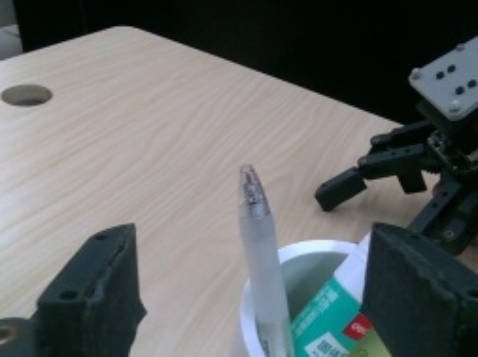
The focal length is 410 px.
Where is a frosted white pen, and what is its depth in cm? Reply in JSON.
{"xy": [276, 346], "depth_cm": 14.5}
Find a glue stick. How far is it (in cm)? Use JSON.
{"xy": [331, 325], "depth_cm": 15.8}
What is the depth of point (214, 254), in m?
0.292
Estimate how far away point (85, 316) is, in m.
0.068
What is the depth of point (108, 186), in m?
0.329
